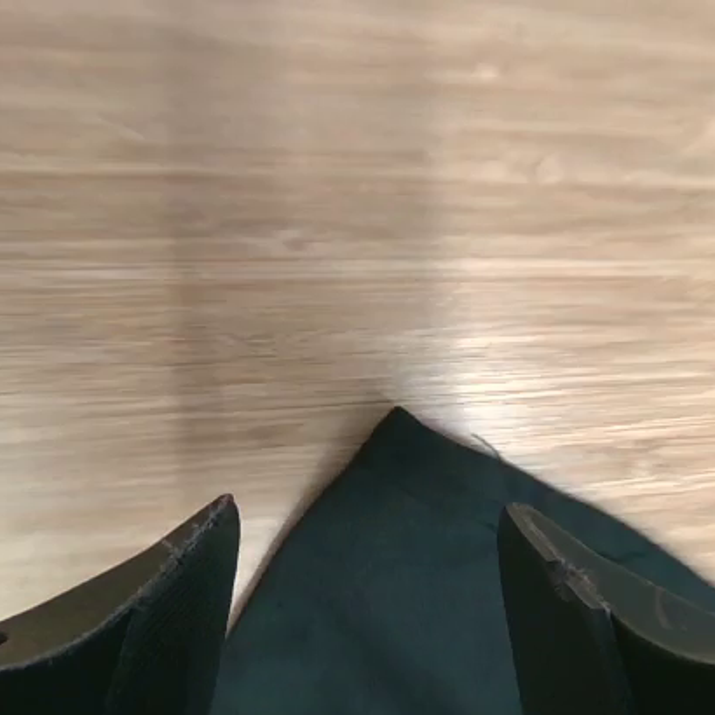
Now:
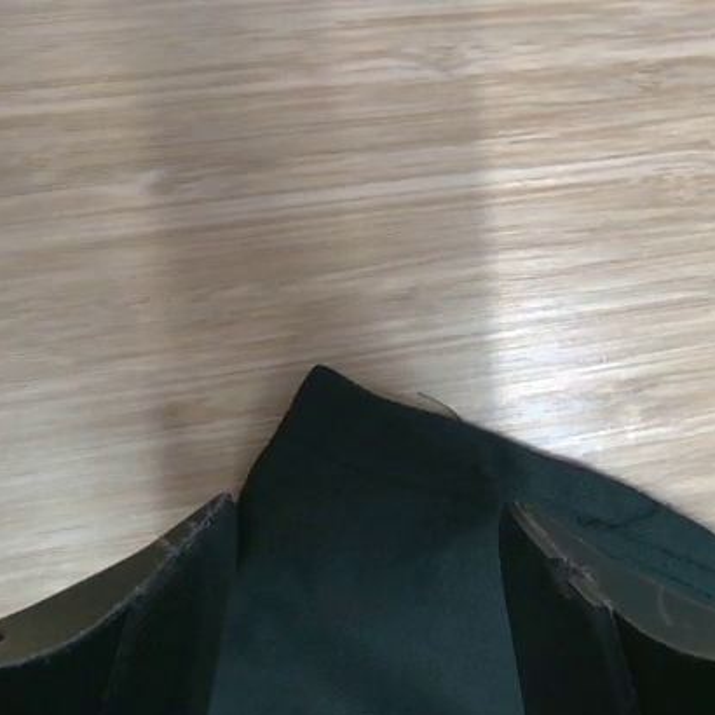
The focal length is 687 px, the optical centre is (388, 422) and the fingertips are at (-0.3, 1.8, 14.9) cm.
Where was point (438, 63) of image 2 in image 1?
[528, 170]
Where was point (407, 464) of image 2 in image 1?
[457, 496]
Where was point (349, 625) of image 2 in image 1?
[391, 636]
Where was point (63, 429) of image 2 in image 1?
[177, 440]
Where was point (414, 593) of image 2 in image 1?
[448, 611]
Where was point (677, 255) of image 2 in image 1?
[691, 341]
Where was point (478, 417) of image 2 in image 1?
[520, 461]
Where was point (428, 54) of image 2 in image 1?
[521, 162]
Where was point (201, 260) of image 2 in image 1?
[318, 307]
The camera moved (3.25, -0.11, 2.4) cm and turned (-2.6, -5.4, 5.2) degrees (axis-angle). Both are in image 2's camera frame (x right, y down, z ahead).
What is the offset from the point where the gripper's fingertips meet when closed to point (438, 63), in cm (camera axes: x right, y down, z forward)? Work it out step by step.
In image 1: (528, 170)
Lens distortion: small
Without the rotation = (528, 170) rotated by (2.6, 5.4, -5.2) degrees = (574, 113)
Parallax in x = 574 - 438 = 136 px
Pixels from centre = 574 - 388 = 186 px
Depth = (focal length · move right - pixels from centre · move ahead) / parallax = (687 · 3.25 - 186 · 2.4) / 136 = (2232.75 - 446.4) / 136 = 1786.35 / 136 = 13.1 cm
Right of the camera = (x - centre x) · depth / focal length = (438 - 388) · 13.1 / 687 = 1.0 cm
Down from the camera = (y - centre y) · depth / focal length = (63 - 422) · 13.1 / 687 = -6.8 cm
From the fingertips = (right, down, depth) - fingertips = (1.0, -6.8, 13.1) - (-0.3, 1.8, 14.9) = (1.3, -8.6, -1.8) cm
Would the fingertips close on that exact spot? no
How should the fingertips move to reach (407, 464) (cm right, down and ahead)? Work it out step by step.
In image 1: (457, 496)
Lens distortion: small
Without the rotation = (457, 496) rotated by (2.6, 5.4, -5.2) degrees = (528, 456)
Parallax in x = 528 - 407 = 121 px
Pixels from centre = 528 - 388 = 140 px
Depth = (focal length · move right - pixels from centre · move ahead) / parallax = (687 · 3.25 - 140 · 2.4) / 121 = (2232.75 - 336) / 121 = 1896.75 / 121 = 15.7 cm
Right of the camera = (x - centre x) · depth / focal length = (407 - 388) · 15.7 / 687 = 0.4 cm
Down from the camera = (y - centre y) · depth / focal length = (464 - 422) · 15.7 / 687 = 1.0 cm
From the fingertips = (right, down, depth) - fingertips = (0.4, 1.0, 15.7) - (-0.3, 1.8, 14.9) = (0.7, -0.8, 0.8) cm
Would the fingertips close on that exact spot? maybe
